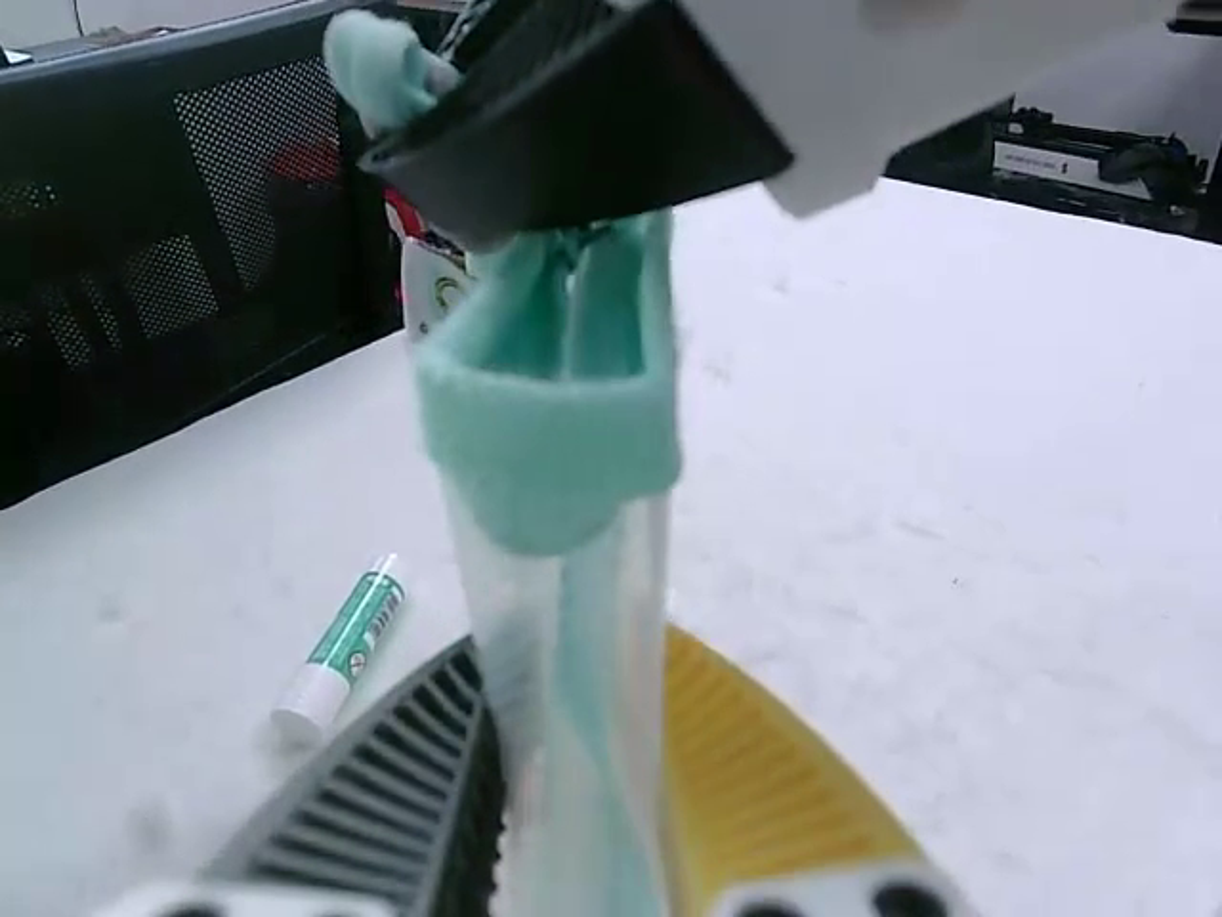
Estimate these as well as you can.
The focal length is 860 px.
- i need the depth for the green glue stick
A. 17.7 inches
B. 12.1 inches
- B
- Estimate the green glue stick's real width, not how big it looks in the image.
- 0.8 inches
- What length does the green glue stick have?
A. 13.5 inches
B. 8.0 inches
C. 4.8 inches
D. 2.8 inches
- D
